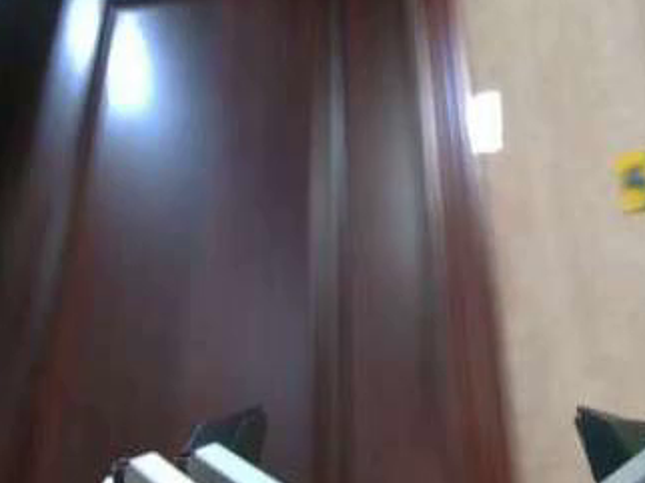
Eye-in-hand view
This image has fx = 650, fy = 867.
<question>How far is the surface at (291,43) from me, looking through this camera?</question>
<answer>Its depth is about 1.040 meters.</answer>
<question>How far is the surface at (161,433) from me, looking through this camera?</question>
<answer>Its depth is about 0.810 meters.</answer>
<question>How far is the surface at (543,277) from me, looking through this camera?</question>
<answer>Its depth is about 0.676 meters.</answer>
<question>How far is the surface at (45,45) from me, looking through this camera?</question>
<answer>Its depth is about 1.160 meters.</answer>
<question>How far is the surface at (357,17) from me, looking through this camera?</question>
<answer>Its depth is about 1.024 meters.</answer>
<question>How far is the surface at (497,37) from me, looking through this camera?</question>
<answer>Its depth is about 0.830 meters.</answer>
